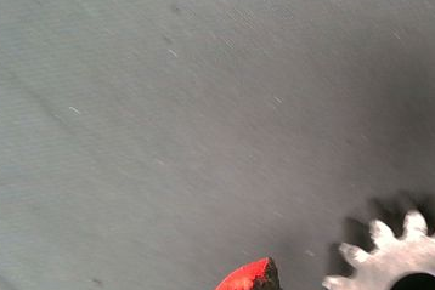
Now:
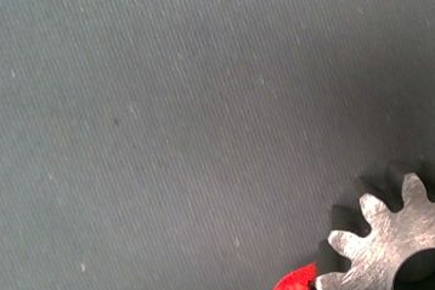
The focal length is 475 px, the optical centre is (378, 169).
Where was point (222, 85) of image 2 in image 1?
[432, 117]
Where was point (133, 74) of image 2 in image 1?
[365, 104]
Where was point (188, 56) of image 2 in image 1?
[409, 92]
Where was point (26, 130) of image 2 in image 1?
[281, 142]
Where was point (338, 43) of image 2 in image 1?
out of view
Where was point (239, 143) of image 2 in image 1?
out of view
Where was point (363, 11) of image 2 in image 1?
out of view
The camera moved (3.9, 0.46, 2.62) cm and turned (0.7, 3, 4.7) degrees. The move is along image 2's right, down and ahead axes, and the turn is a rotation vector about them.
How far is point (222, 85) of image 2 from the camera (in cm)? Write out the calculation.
Same point in image 1: (432, 117)
Lens distortion: small
Without the rotation = (432, 117) rotated by (-0.7, -3, -4.7) degrees = (403, 120)
Disparity in x = 403 − 222 = 181 px
Pixels from centre = 403 − 378 = 25 px
Depth = (focal length × move right − pixels from centre × move ahead) ÷ disparity = (475 × 3.9 − 25 × 2.62) ÷ 181 = (1852.5 − 65.5) ÷ 181 = 1787 ÷ 181 = 9.9 cm
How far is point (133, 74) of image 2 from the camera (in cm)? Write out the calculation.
Same point in image 1: (365, 104)
Lens distortion: small
Without the rotation = (365, 104) rotated by (-0.7, -3, -4.7) degrees = (335, 112)
Disparity in x = 335 − 133 = 202 px
Pixels from centre = 335 − 378 = -43 px
Depth = (focal length × move right − pixels from centre × move ahead) ÷ disparity = (475 × 3.9 − (-43) × 2.62) ÷ 202 = (1852.5 − (-112.66)) ÷ 202 = 1965.16 ÷ 202 = 9.7 cm
